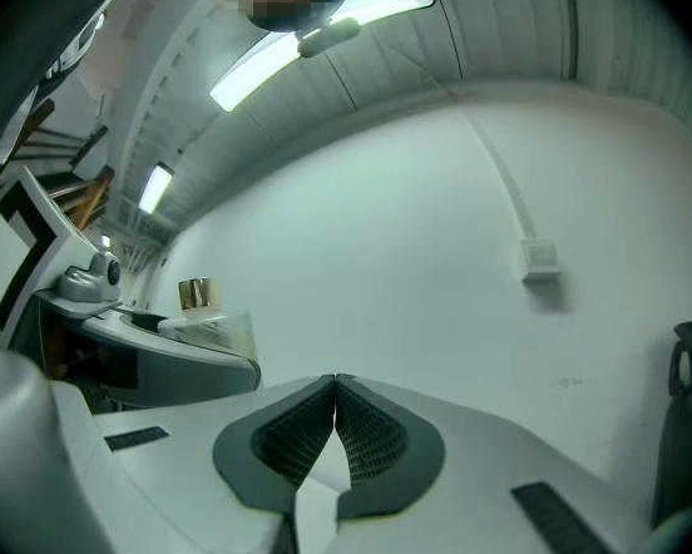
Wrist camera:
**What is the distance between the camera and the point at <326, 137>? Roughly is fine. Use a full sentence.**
In camera coordinates, the point at <326, 137> has a depth of 93 centimeters.

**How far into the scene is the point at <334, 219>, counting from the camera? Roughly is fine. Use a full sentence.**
The distance between the lens and the point at <334, 219> is 65 centimeters.

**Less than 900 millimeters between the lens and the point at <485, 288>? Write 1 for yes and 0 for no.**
1

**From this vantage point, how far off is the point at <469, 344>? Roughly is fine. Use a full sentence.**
In this image, the depth of the point at <469, 344> is roughly 35 centimeters.

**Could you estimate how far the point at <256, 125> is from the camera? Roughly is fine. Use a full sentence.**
The point at <256, 125> sits 113 centimeters from the camera.

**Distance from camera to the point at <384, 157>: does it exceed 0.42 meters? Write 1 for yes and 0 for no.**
1

